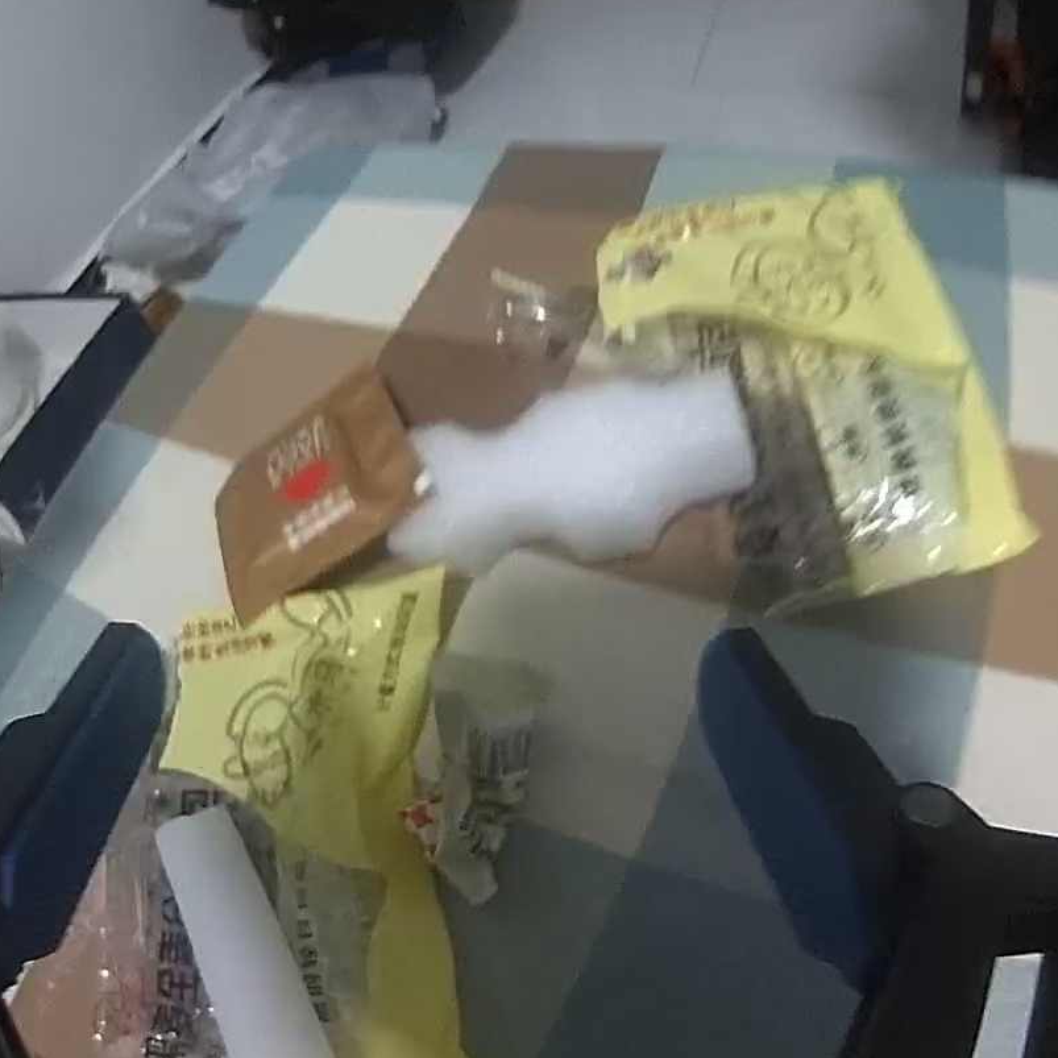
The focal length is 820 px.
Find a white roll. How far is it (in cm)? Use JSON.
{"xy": [270, 992], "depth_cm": 13.5}
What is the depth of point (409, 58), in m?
1.232
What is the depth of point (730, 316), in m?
0.202
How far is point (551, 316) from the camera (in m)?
0.243
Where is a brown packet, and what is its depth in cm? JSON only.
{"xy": [316, 498], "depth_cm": 20.6}
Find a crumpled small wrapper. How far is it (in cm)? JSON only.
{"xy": [481, 768], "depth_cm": 15.5}
